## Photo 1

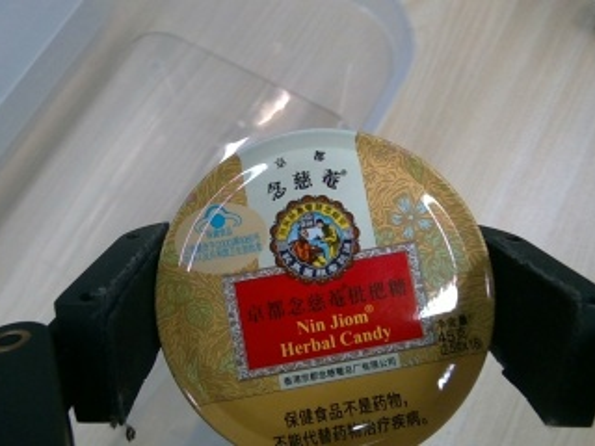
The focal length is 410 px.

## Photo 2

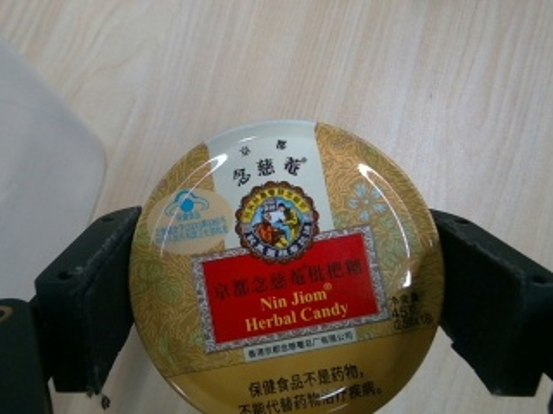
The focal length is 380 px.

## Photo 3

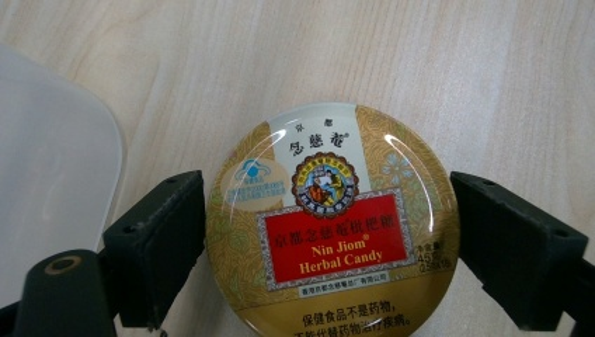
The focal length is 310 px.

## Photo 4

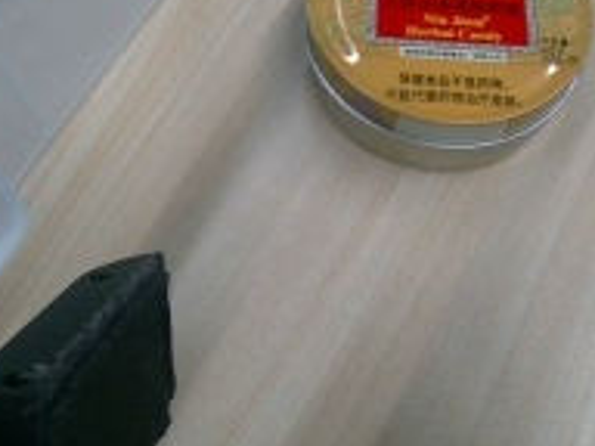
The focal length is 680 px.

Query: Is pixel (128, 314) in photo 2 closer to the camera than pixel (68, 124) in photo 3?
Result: yes
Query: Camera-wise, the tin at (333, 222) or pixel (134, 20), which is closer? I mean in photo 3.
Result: tin at (333, 222)
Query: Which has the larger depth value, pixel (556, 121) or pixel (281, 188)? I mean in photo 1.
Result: pixel (556, 121)
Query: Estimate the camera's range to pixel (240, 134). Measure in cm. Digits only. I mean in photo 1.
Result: 25.9
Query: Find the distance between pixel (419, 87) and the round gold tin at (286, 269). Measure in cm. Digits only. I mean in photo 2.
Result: 14.6
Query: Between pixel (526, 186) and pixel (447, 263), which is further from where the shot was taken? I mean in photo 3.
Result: pixel (526, 186)
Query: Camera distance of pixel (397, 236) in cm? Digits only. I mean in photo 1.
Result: 8.2
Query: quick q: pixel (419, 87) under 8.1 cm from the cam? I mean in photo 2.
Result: no
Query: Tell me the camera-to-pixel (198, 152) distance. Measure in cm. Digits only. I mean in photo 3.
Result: 11.0
